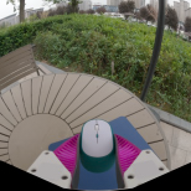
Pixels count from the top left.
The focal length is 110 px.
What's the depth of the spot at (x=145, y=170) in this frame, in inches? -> around 2.6 inches
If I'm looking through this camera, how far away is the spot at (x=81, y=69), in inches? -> around 74.6 inches
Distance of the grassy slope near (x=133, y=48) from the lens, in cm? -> around 127.9 centimetres
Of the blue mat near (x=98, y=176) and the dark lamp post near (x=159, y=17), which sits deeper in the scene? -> the dark lamp post
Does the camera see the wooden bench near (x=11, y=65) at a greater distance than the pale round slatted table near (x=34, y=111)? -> yes
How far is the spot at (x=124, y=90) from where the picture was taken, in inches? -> around 17.8 inches
